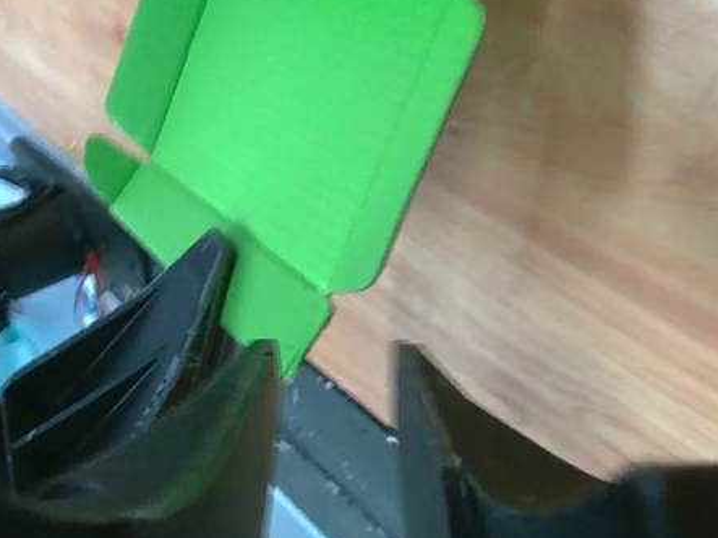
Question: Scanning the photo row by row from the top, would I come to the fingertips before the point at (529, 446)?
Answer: yes

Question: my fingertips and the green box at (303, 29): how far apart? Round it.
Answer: about 4 inches

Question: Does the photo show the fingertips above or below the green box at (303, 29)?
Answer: below

